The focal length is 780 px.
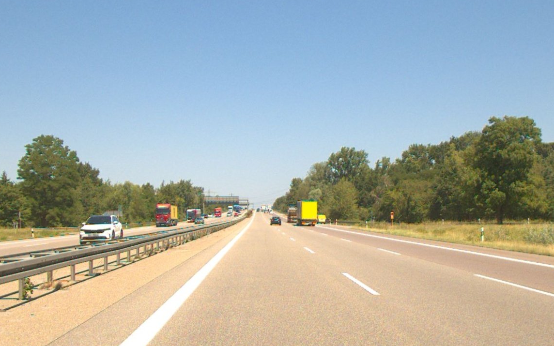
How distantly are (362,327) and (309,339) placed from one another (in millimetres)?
1332

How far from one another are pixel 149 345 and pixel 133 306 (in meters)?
4.03

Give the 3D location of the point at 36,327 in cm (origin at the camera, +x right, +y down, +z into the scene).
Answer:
(-328, 201, 1059)

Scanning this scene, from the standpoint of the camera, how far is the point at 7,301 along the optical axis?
1405cm

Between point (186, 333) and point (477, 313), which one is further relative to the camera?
point (477, 313)

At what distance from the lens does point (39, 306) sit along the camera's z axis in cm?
1308

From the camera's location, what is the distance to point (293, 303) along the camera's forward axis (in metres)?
13.7

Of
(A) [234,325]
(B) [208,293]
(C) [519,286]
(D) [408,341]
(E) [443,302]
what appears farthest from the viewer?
(C) [519,286]

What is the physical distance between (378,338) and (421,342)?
554mm

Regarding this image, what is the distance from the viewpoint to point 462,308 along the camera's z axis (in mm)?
13167

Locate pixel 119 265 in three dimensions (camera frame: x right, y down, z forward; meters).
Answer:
(-4.89, 2.73, 24.15)

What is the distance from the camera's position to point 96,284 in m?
17.2

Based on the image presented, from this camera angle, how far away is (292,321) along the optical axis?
11.4 metres

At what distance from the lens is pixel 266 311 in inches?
492

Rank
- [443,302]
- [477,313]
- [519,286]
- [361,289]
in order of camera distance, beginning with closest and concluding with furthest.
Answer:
1. [477,313]
2. [443,302]
3. [361,289]
4. [519,286]

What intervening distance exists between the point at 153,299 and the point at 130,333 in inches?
161

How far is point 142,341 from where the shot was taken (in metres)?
9.71

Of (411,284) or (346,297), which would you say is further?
(411,284)

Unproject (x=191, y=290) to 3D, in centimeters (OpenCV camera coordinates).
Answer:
(-175, 229, 1590)

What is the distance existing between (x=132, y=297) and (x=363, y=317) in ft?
15.6

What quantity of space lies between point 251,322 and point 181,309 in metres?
1.97

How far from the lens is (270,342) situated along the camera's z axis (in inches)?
370

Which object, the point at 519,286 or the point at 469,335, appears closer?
the point at 469,335
